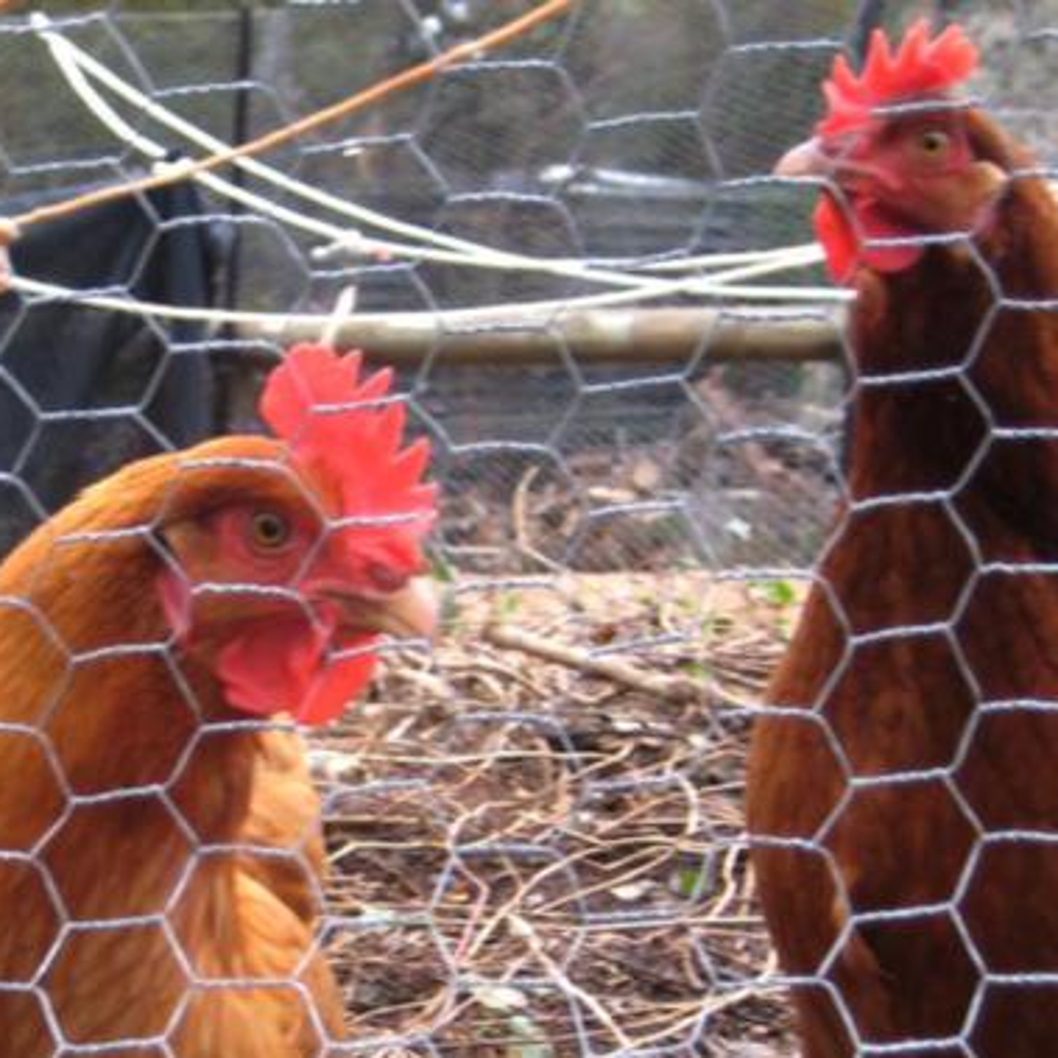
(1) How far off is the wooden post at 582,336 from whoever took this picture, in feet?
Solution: 15.4 feet
